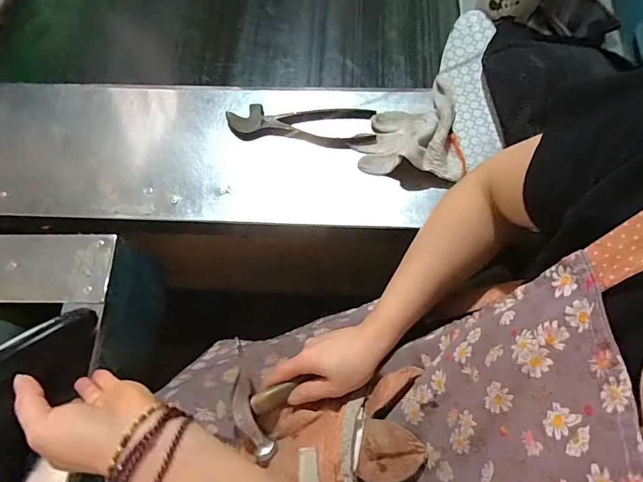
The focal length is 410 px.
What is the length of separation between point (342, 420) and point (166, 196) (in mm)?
353

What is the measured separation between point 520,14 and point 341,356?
0.49 metres

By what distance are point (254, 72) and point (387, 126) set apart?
240mm

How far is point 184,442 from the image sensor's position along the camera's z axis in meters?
0.30

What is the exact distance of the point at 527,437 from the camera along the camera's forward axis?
0.896 feet

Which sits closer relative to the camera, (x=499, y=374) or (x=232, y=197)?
(x=499, y=374)

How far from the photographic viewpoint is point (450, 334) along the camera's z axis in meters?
0.38

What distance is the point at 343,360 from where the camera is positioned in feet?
1.45

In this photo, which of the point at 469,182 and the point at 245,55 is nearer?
the point at 469,182

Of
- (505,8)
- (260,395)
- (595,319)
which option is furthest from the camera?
(505,8)

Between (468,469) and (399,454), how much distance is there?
75 mm

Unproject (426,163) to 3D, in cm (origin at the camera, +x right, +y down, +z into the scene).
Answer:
(12.8, -9.4, 50.4)

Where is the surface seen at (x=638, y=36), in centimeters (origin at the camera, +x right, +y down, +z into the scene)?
(48.1, -31.0, 62.6)

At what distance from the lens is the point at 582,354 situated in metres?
0.24

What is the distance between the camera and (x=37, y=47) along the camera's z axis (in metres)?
0.78

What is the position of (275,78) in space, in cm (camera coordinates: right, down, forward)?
(-7.0, -24.9, 64.0)

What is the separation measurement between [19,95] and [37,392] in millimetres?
524

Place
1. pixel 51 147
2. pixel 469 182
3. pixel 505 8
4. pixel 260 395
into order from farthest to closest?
pixel 51 147 → pixel 505 8 → pixel 260 395 → pixel 469 182

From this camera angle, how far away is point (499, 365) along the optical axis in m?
0.29

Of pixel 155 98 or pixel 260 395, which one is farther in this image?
pixel 155 98

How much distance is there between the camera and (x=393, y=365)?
0.44 m

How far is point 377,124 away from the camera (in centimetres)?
55.0

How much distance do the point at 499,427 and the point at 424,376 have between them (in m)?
0.08
